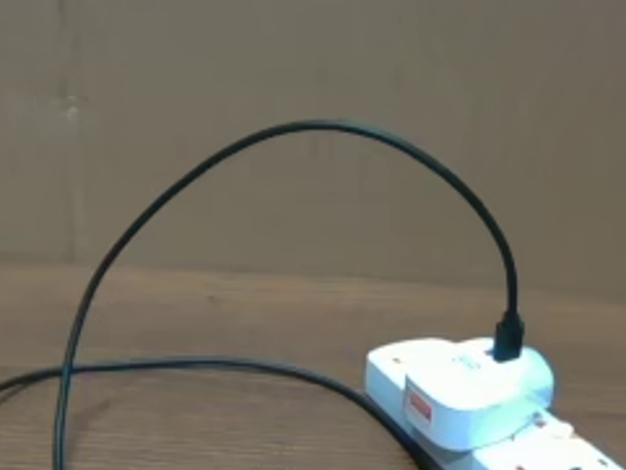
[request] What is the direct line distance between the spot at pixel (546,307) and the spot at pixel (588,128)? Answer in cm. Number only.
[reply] 12.8
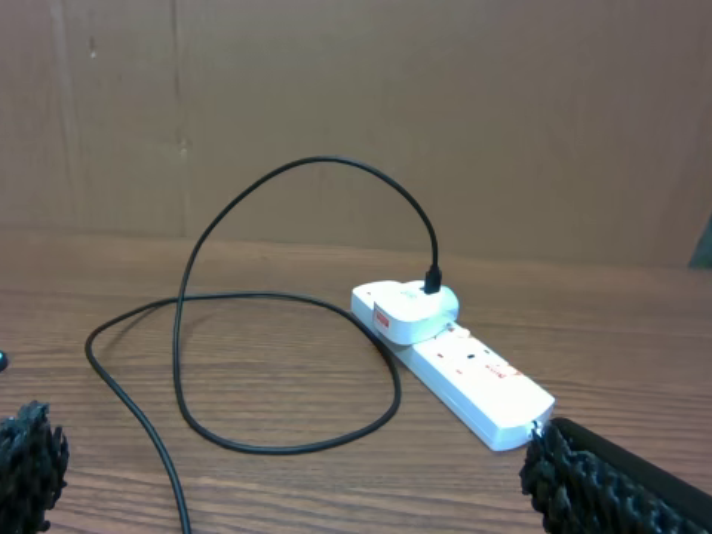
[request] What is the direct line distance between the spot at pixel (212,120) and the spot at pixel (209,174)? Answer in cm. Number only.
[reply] 6.6
